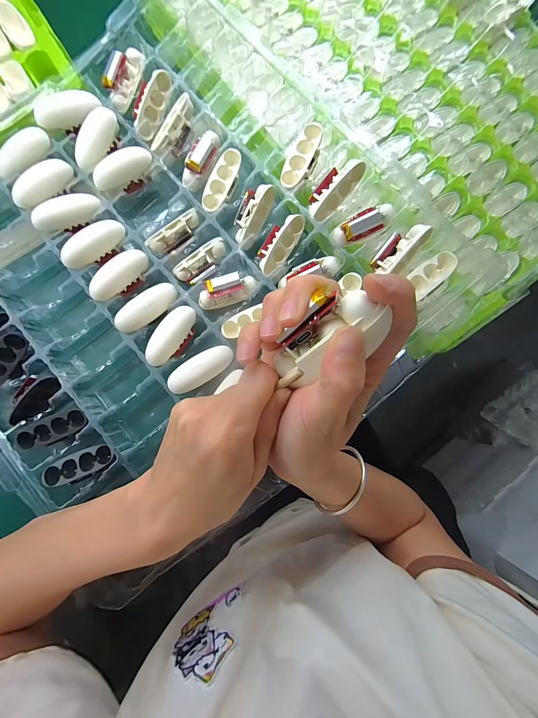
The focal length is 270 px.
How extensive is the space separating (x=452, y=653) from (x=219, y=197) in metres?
0.388

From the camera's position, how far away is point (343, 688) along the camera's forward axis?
152mm

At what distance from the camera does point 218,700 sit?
0.155 m

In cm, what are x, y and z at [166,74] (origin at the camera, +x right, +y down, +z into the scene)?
(-10.7, -29.7, 28.6)

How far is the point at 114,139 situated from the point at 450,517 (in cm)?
69.5

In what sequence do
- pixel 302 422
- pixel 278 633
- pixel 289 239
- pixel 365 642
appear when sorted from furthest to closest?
pixel 289 239
pixel 278 633
pixel 365 642
pixel 302 422

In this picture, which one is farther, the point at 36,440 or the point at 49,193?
the point at 49,193

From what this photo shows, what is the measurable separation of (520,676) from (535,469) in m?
0.725

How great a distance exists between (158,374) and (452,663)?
280mm

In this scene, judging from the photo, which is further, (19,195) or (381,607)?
(19,195)

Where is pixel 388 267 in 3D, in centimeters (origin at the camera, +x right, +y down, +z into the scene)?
(11.0, -8.4, 25.2)

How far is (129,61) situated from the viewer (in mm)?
304

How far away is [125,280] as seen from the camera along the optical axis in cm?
28.1

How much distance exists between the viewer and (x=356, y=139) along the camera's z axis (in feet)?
1.082

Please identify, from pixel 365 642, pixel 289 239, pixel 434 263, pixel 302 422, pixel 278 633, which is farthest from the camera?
pixel 289 239

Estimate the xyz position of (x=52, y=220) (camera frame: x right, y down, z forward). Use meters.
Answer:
(-0.223, -0.142, 0.281)

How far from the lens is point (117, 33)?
0.291 metres

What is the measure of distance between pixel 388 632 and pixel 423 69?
0.564 meters

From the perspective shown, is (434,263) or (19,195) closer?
(434,263)

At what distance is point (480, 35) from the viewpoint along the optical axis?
13.50 inches

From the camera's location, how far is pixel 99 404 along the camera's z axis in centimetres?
28.5

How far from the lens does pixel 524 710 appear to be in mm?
124

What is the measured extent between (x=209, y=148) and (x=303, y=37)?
8.38 inches
